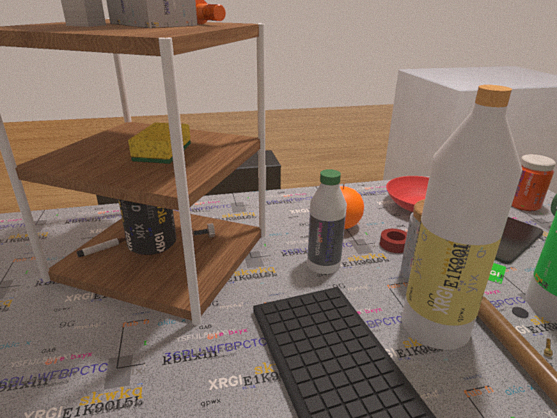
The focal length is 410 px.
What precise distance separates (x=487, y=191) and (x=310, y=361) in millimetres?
266

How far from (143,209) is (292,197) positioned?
0.359 m

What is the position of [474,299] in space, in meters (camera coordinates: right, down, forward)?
(0.229, 0.105, 0.474)

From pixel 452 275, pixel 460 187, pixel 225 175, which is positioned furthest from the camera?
pixel 225 175

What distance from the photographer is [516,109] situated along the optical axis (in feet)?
5.242

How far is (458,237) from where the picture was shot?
1.431 feet

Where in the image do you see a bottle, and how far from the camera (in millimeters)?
(326,224), 601 millimeters

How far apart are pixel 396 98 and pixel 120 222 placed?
5.220 ft

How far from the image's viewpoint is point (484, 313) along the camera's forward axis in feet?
1.764

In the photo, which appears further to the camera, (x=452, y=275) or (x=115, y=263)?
(x=115, y=263)

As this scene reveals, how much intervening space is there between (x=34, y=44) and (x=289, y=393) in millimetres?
466

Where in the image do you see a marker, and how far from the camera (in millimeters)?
(99, 246), 659 millimeters

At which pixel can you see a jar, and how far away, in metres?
[533, 182], 0.804 metres

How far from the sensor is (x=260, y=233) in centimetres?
72.8

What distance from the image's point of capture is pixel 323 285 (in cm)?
61.6

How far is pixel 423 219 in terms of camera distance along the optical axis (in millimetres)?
472

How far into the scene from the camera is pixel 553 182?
5.964 ft

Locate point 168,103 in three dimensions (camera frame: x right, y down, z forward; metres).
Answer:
(-0.110, -0.105, 0.405)

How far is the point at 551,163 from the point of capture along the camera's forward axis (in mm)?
792

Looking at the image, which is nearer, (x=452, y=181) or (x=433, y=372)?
(x=452, y=181)
